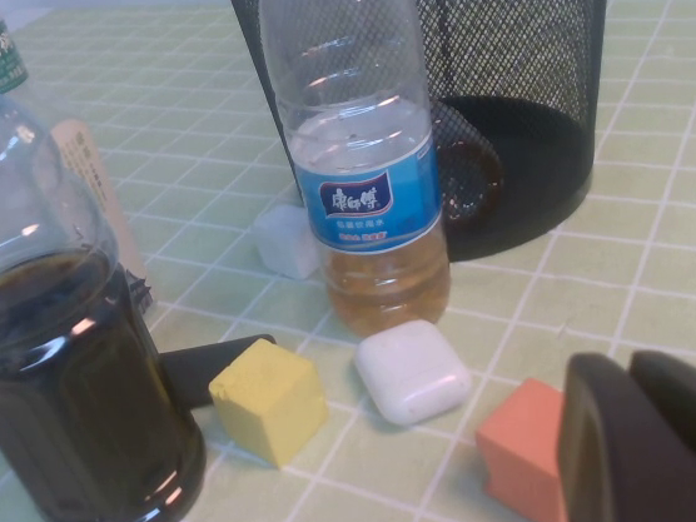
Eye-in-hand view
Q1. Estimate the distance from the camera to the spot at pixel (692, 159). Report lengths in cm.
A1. 55 cm.

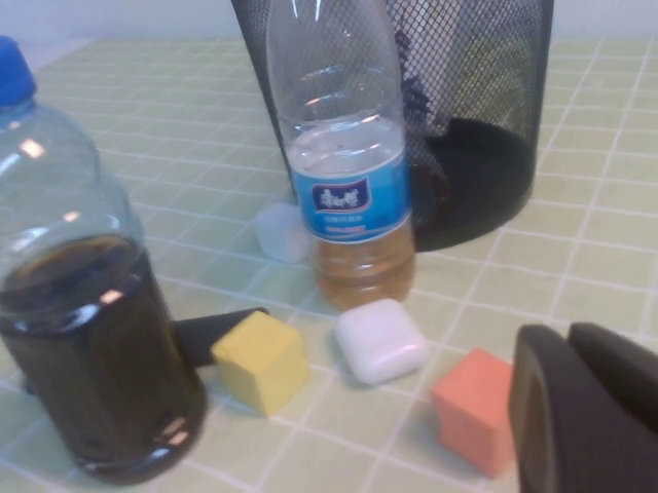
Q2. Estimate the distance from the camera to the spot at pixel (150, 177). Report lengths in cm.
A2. 69 cm.

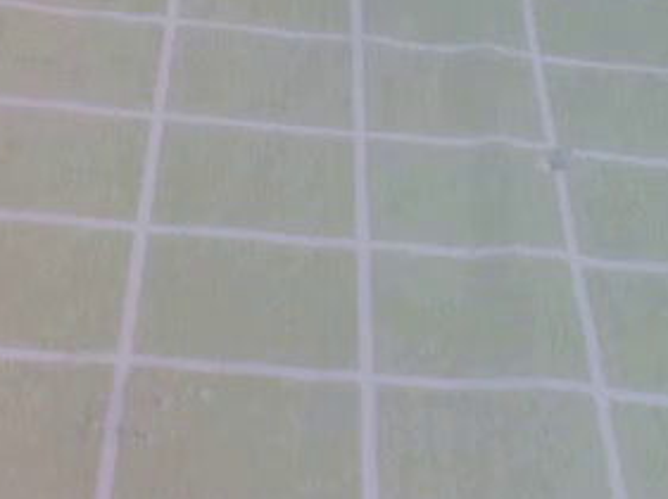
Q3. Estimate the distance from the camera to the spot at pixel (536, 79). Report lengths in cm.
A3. 45 cm.

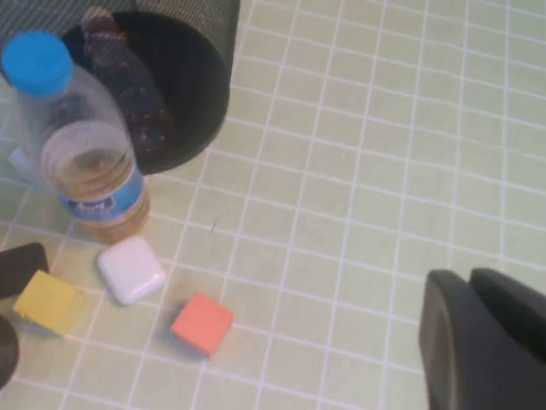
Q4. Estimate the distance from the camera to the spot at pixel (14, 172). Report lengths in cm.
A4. 55 cm.

